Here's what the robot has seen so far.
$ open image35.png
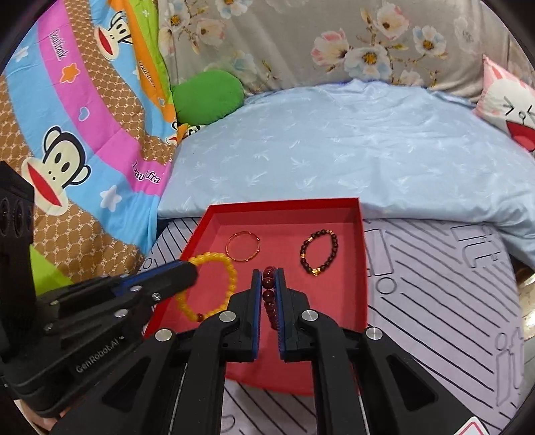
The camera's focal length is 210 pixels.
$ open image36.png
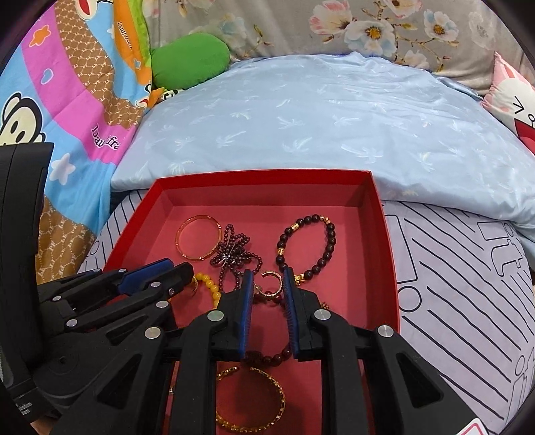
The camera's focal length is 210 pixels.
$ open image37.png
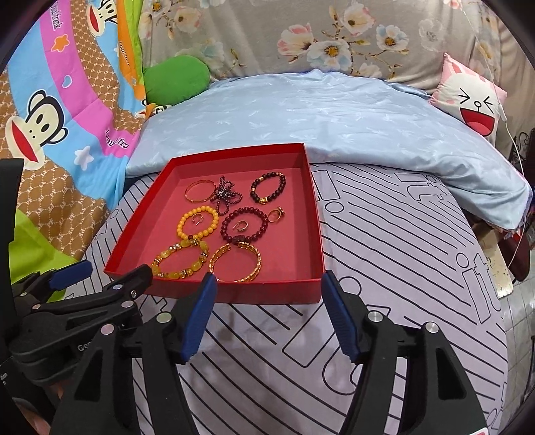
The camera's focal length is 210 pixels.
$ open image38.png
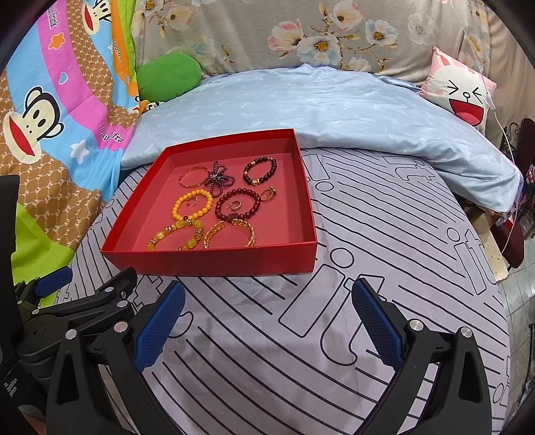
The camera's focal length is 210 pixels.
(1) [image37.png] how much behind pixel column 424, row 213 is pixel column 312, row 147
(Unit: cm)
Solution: by 8.3 cm
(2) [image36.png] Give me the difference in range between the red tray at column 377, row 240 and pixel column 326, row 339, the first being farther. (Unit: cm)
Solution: Roughly 8.0 cm.
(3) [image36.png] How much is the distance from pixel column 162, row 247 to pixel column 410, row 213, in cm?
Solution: About 28.2 cm apart.
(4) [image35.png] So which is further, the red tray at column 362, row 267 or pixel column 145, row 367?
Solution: The red tray at column 362, row 267 sits farther back.
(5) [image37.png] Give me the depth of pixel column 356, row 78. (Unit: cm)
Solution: Maybe 73.9 cm.
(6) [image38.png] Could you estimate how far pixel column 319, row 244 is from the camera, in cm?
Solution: Roughly 22.2 cm.
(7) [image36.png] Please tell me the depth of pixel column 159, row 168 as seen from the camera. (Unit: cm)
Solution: It's 25.6 cm away.
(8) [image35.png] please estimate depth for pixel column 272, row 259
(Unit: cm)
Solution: Depth: 29.1 cm.
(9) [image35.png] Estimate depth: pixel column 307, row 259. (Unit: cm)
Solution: About 27.4 cm.
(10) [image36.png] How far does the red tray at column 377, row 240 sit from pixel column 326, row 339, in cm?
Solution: roughly 10.6 cm
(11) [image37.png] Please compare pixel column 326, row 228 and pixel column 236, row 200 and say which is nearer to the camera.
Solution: Pretty sure it's pixel column 326, row 228.
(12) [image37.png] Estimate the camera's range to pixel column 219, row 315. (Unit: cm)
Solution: Around 19.2 cm.
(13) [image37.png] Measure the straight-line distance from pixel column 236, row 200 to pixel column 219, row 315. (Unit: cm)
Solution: Somewhere around 16.8 cm.
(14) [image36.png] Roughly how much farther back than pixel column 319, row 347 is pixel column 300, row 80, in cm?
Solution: Something like 36.6 cm.
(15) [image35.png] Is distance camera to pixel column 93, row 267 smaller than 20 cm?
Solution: nope
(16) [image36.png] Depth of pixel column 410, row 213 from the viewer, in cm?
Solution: 18.9 cm.
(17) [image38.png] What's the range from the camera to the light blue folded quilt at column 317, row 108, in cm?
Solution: 43.0 cm from the camera.
